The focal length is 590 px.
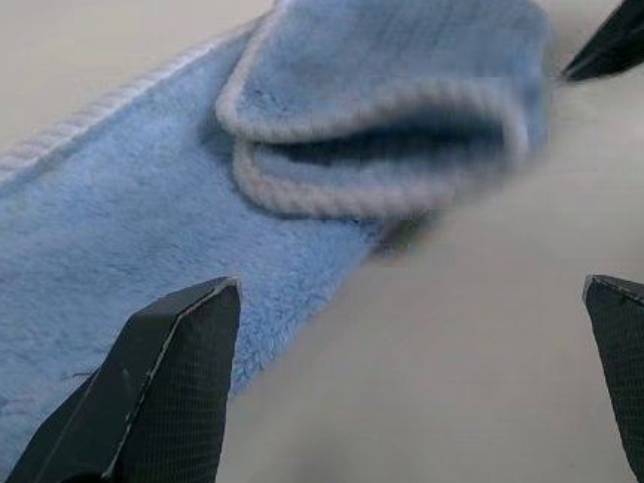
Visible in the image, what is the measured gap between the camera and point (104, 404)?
2.56 inches

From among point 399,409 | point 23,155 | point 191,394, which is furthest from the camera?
point 23,155

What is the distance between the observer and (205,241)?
18.4 centimetres

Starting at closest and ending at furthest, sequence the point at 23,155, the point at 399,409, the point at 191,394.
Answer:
the point at 191,394 → the point at 399,409 → the point at 23,155

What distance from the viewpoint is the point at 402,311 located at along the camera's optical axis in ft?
0.56

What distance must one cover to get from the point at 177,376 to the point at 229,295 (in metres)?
0.03

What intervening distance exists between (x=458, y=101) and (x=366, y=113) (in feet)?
0.10

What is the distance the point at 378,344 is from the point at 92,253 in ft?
0.29

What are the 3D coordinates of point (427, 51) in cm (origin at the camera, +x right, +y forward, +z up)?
(4.0, 21.9, 7.2)

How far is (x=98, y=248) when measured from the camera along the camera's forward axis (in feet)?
0.60

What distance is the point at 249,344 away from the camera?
16.1cm

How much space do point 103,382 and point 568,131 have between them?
0.698 feet

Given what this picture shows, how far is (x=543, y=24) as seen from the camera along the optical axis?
0.22 meters

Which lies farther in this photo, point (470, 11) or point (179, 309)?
point (470, 11)

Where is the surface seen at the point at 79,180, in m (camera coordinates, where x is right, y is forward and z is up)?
(-0.081, 0.203, 0.021)

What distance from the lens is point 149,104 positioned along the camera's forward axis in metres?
0.23

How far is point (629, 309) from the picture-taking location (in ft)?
0.28

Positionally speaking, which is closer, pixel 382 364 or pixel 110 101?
pixel 382 364

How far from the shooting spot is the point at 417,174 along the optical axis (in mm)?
189

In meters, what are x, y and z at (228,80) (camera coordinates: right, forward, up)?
(-0.038, 0.243, 0.066)

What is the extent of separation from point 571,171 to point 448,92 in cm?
6.7

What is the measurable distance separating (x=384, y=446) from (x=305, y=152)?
0.338 ft
